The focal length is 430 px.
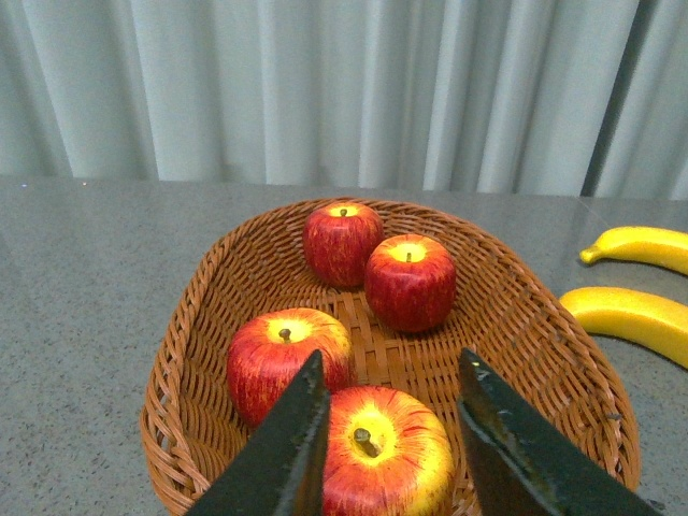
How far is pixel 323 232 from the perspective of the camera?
348 millimetres

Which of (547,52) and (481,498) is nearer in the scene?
(481,498)

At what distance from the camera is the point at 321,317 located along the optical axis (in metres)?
0.243

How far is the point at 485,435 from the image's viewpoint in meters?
0.081

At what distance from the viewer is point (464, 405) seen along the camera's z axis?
0.090 meters

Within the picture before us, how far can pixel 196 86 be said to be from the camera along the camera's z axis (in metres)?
0.605

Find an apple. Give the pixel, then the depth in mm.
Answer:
(382, 445), 174 mm

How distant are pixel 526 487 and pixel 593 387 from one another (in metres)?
0.181

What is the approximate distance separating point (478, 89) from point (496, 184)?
0.466 feet

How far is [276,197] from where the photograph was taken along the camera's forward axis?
0.625 m

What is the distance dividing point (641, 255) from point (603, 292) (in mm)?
152

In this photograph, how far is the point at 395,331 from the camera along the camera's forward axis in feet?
1.094

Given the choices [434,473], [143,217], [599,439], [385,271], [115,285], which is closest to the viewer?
[434,473]

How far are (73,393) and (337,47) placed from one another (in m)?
0.527

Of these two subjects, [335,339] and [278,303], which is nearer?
[335,339]

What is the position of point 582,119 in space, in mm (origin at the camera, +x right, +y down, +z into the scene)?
(338, -204, 601)

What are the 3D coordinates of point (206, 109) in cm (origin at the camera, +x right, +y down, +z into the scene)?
(-20.1, -22.9, 62.9)

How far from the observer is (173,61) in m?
0.581
